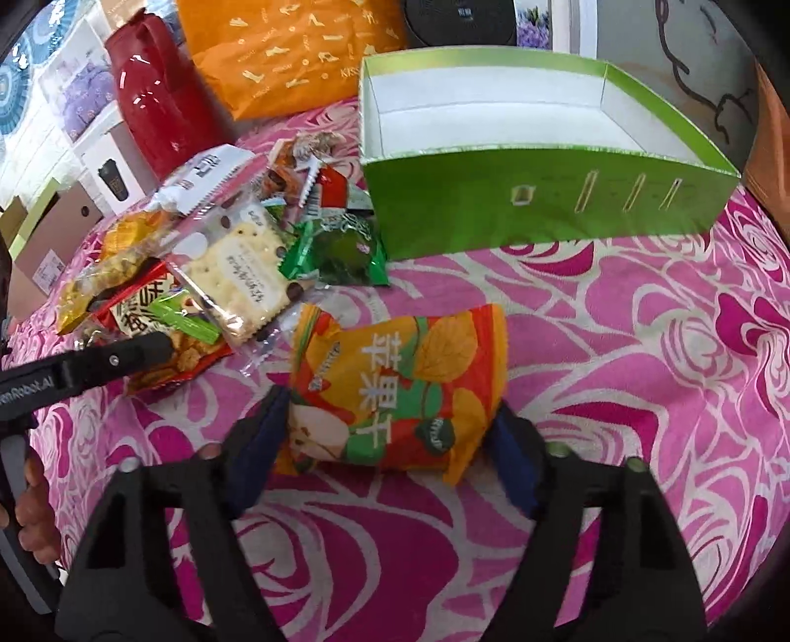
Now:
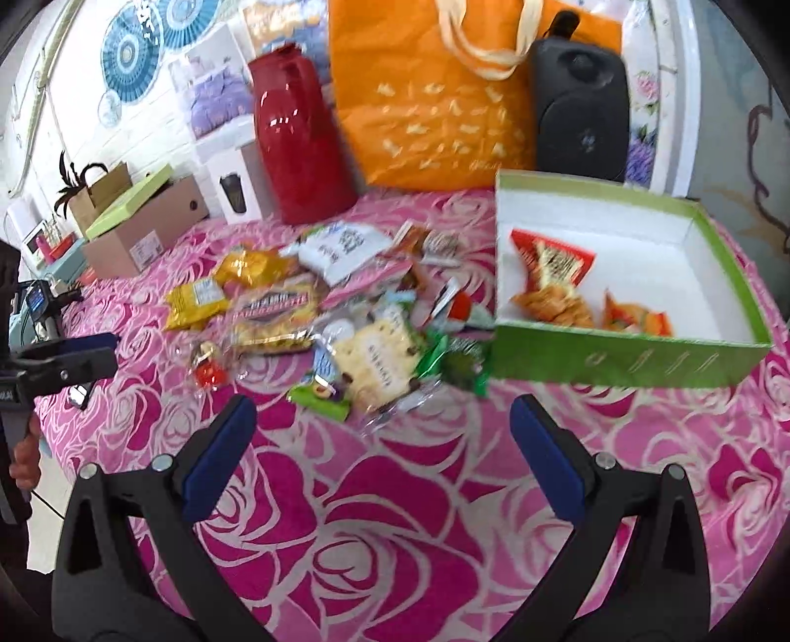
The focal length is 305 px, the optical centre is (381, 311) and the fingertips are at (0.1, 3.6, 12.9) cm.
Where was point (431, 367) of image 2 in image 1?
[302, 258]
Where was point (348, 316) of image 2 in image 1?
[199, 230]
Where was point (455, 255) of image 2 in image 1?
[332, 154]
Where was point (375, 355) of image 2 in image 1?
[238, 265]
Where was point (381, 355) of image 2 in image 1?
[245, 264]
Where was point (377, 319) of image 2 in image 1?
[234, 223]
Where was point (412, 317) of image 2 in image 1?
[285, 223]
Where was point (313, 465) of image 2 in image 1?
[199, 430]
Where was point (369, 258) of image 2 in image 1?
[227, 175]
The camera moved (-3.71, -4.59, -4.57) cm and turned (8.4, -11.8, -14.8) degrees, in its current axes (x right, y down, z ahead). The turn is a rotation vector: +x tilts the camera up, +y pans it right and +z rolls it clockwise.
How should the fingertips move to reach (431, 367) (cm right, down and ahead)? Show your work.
Match in image 1: (302, 258)
Lens distortion: small
With the camera's turn undone = (302, 258) rotated by (-8.4, 11.8, 14.8) degrees = (376, 294)
Parallax in y = 294 - 367 = -73 px
Pixels from centre = 294 - 311 = -17 px
Depth = (focal length × move down - pixels from centre × move ahead) / parallax = (305 × (-4.59) - (-17) × (-4.57)) / (-73) = (-1399.95 - 77.69) / (-73) = -1477.64 / (-73) = 20.2 cm
Right of the camera = (x - centre x) × depth / focal length = (431 - 381) × 20.2 / 305 = 3.3 cm
Down from the camera = (y - centre y) × depth / focal length = (367 - 311) × 20.2 / 305 = 3.7 cm
From the fingertips = (right, down, depth) - fingertips = (3.3, 3.7, 20.2) - (0.1, 3.6, 12.9) = (3.2, 0.1, 7.3) cm
Between the fingers? no
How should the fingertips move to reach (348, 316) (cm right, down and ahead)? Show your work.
Match in image 1: (199, 230)
Lens distortion: too large to triangulate
Estimated depth ≈ 21.1 cm
Right of the camera = (x - centre x) × depth / focal length = (348 - 381) × 21.1 / 305 = -2.3 cm
Down from the camera = (y - centre y) × depth / focal length = (316 - 311) × 21.1 / 305 = 0.3 cm
From the fingertips = (right, down, depth) - fingertips = (-2.3, 0.3, 21.1) - (0.1, 3.6, 12.9) = (-2.4, -3.3, 8.2) cm
Between the fingers? no
